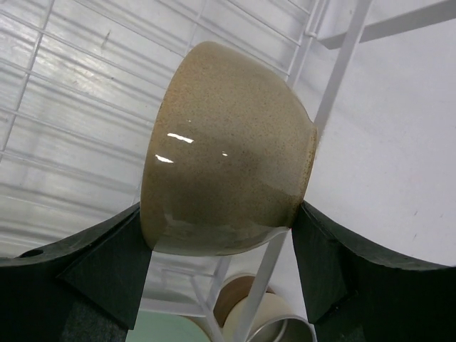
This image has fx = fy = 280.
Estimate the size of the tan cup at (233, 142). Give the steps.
True size ≈ 9.6 cm
Edge pixels: (203, 255), (255, 62)
Apparent size = √((255 - 203)² + (255 - 62)²) = 200 px
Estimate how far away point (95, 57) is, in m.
0.216
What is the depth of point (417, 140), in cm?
37.6
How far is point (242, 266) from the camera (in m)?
0.303
